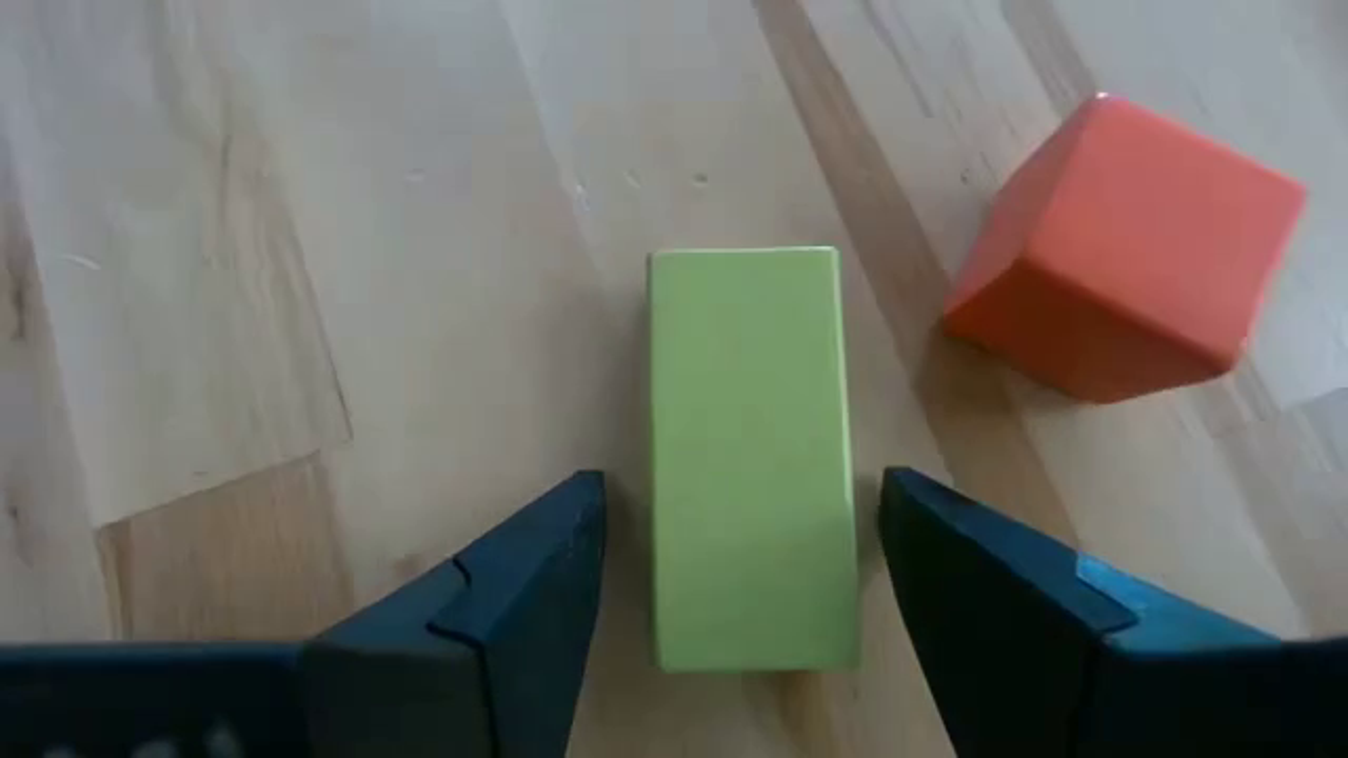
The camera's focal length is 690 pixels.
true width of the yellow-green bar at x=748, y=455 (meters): 0.03
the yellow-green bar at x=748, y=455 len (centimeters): 6
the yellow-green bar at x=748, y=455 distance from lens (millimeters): 91
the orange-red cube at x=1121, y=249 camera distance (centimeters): 8
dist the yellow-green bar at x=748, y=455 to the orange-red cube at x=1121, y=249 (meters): 0.05
